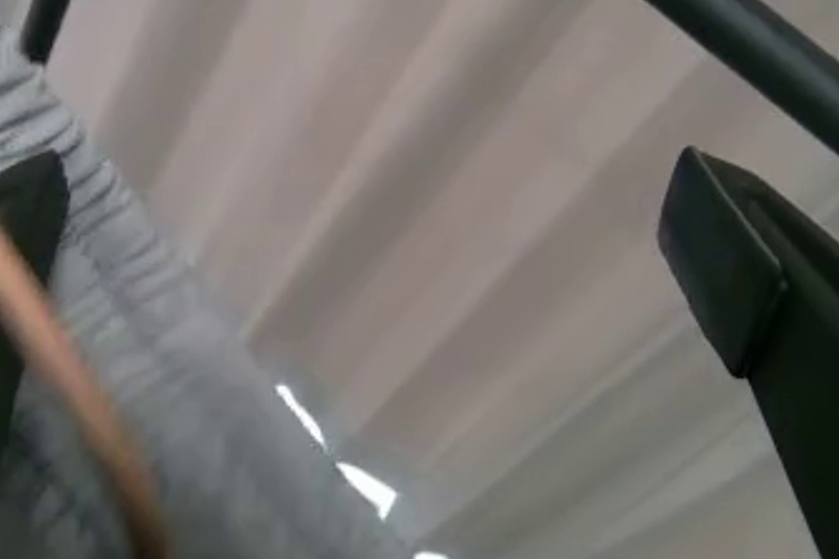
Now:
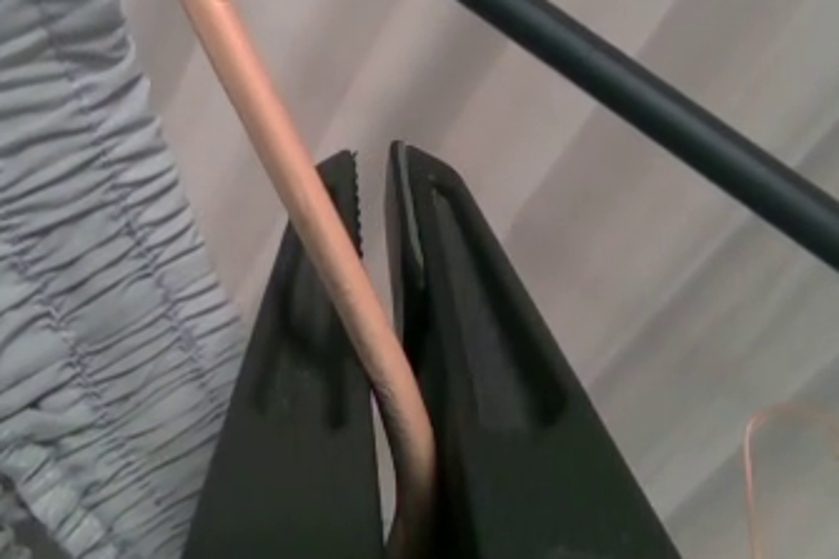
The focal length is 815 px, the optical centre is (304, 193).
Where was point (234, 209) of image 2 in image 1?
[304, 133]
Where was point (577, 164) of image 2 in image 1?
[687, 113]
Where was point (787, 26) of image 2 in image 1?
out of view
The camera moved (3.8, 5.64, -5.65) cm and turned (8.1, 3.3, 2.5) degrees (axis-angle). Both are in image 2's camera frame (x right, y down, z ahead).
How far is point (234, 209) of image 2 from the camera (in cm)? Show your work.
Same point in image 1: (304, 133)
Lens distortion: small
Corrected for the turn = (304, 133) rotated by (-8.1, -3.3, -2.5) degrees = (257, 249)
Shift in y = 249 - 209 = 40 px
Pixels from centre = 249 - 193 = 56 px
Depth = (focal length * move down - pixels from centre * move ahead) / shift = (815 * 5.64 - 56 * (-5.65)) / 40 = (4596.6 - (-316.4)) / 40 = 4913 / 40 = 122.8 cm
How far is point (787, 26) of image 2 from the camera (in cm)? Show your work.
Same point in image 1: out of view, so can't triangulate
Depth by eye ≈ 80.7 cm
